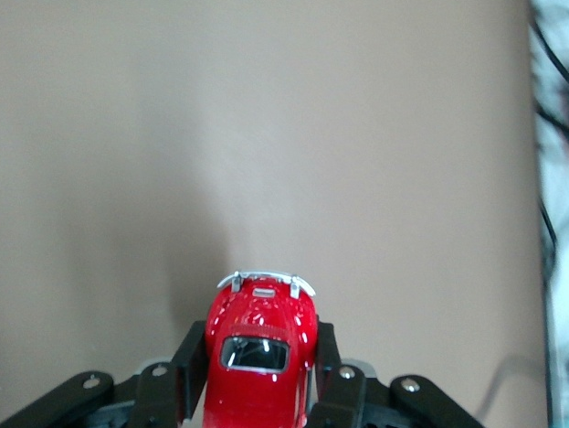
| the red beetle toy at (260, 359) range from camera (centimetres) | 12 |
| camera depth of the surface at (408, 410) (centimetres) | 10 |
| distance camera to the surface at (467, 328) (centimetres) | 37 |
